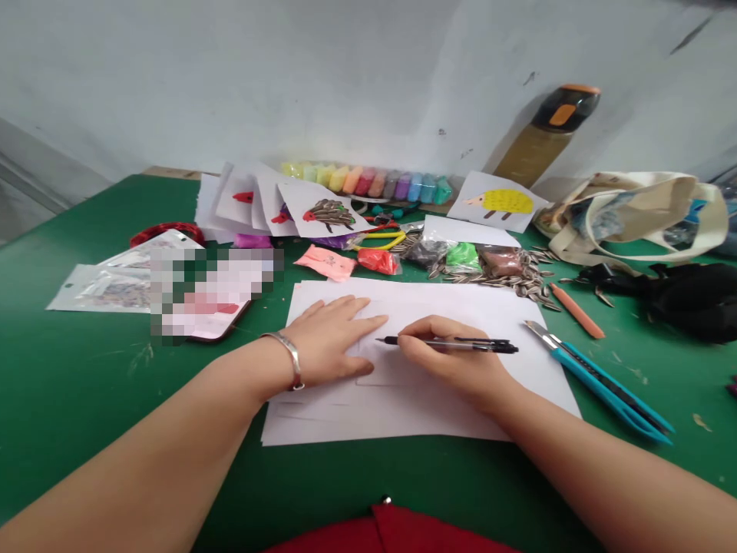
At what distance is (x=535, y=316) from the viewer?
1.027 ft

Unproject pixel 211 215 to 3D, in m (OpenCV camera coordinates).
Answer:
(-0.195, -0.100, 0.298)

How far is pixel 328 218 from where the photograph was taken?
358 mm

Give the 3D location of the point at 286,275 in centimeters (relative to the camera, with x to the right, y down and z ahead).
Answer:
(-11.3, -0.2, 33.0)

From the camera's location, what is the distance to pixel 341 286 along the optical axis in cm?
32.2

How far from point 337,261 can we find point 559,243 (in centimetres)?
37.1

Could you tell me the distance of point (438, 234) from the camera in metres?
0.39

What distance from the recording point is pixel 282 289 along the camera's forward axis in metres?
0.32

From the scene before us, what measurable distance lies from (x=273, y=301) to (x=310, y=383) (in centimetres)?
15.8

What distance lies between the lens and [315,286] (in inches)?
12.58

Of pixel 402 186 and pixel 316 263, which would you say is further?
pixel 402 186

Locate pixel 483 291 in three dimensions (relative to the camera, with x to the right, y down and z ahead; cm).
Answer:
(16.4, 2.8, 33.6)

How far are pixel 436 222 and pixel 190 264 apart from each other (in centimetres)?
40.1

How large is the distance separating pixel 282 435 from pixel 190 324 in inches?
6.77

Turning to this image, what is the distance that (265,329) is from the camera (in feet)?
0.89

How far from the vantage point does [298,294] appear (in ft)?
1.02

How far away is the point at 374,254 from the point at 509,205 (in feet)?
0.96

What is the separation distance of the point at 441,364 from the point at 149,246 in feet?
1.36

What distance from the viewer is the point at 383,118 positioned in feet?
1.31
